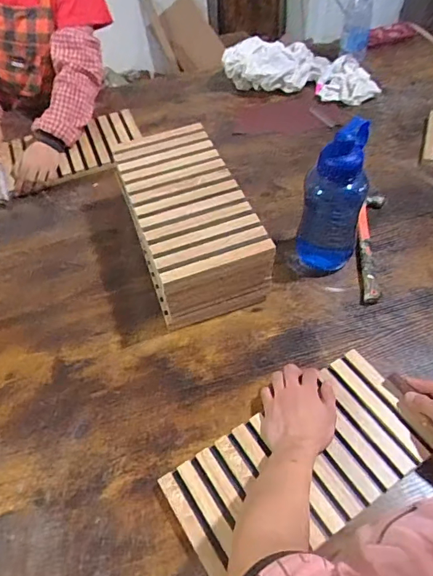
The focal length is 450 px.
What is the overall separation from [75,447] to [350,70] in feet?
3.769

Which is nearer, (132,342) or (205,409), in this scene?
(205,409)

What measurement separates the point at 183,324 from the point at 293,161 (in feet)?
1.734

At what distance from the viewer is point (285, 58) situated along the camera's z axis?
1.188 meters

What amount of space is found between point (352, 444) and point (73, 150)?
0.880 metres

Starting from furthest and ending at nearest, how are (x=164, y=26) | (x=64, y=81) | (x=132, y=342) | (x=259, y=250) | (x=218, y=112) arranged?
(x=164, y=26), (x=218, y=112), (x=64, y=81), (x=132, y=342), (x=259, y=250)

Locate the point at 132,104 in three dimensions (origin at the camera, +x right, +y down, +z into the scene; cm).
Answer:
(-23.2, -50.8, 123.9)

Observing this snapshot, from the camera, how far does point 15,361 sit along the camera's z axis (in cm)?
77.8

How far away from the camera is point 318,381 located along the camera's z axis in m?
0.697

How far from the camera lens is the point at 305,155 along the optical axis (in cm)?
108.4

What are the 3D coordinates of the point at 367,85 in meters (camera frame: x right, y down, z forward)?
(0.399, -0.535, 1.185)

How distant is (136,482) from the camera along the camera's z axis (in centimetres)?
64.6

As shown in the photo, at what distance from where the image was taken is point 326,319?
792mm

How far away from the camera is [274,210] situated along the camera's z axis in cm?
96.9

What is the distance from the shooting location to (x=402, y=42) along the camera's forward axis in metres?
1.288

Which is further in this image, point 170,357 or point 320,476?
point 170,357

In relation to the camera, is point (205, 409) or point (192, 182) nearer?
point (205, 409)

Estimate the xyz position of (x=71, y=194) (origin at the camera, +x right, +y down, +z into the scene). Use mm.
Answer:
(-332, -213, 1024)

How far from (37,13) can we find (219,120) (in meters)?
0.489

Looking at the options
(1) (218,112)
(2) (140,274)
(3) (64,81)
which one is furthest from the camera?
(1) (218,112)

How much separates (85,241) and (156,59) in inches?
76.35

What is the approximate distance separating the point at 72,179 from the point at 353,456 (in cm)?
83.3

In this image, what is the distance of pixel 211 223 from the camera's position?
743 millimetres
